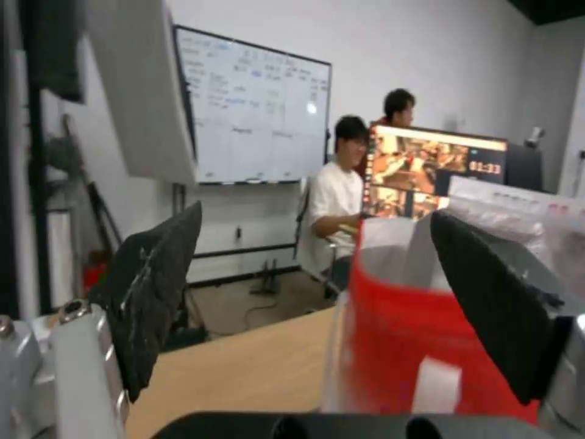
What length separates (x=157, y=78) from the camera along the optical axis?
1305 millimetres

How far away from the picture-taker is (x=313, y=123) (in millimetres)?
3444

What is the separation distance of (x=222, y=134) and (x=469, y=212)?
268.0 centimetres

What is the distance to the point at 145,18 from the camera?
119.5cm

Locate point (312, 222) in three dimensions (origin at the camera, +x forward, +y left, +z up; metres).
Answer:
(2.193, -0.157, -0.009)

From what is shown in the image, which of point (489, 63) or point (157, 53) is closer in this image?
point (157, 53)

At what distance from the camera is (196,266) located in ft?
9.854

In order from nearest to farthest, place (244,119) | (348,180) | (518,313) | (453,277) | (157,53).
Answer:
(518,313)
(453,277)
(157,53)
(348,180)
(244,119)

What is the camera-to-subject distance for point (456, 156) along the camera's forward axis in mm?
1462

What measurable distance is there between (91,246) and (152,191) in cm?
59.1

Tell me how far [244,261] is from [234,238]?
221 millimetres

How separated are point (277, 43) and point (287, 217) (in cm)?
145.7

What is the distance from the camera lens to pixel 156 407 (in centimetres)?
50.5

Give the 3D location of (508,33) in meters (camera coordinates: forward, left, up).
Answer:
(4.952, -3.667, 2.363)

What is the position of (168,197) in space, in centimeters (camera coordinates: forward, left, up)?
(274.8, 113.2, 16.1)

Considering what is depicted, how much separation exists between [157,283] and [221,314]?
8.895ft

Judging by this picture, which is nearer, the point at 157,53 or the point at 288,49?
the point at 157,53

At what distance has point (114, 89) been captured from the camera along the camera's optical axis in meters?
1.448

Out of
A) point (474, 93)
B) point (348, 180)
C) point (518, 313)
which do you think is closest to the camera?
point (518, 313)

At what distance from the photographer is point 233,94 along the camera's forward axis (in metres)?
2.868

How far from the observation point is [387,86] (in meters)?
3.915

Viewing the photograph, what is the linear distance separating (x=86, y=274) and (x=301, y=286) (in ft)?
6.663

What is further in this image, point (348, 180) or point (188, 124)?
point (348, 180)
